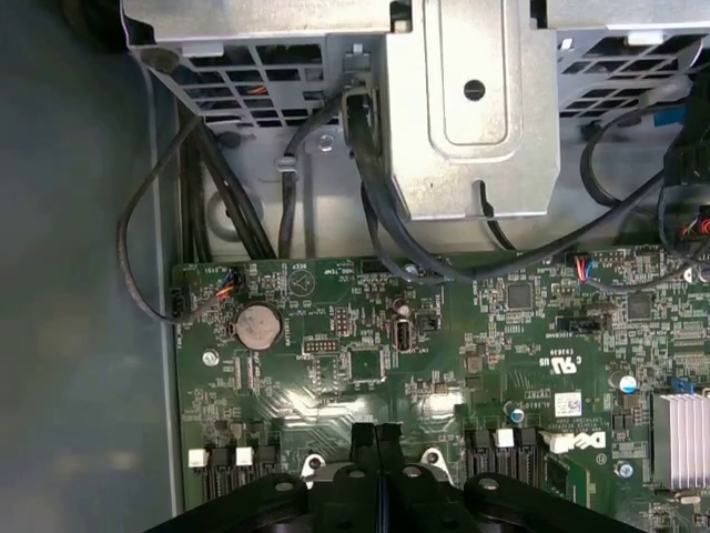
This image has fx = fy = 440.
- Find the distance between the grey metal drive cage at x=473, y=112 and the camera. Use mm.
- 123 mm
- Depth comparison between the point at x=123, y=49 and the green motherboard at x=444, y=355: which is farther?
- The green motherboard at x=444, y=355
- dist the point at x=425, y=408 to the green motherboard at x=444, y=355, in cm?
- 2.6 cm
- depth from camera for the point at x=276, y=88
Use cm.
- 16.2 cm
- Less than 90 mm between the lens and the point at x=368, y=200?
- No
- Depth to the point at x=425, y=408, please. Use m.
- 0.209 m
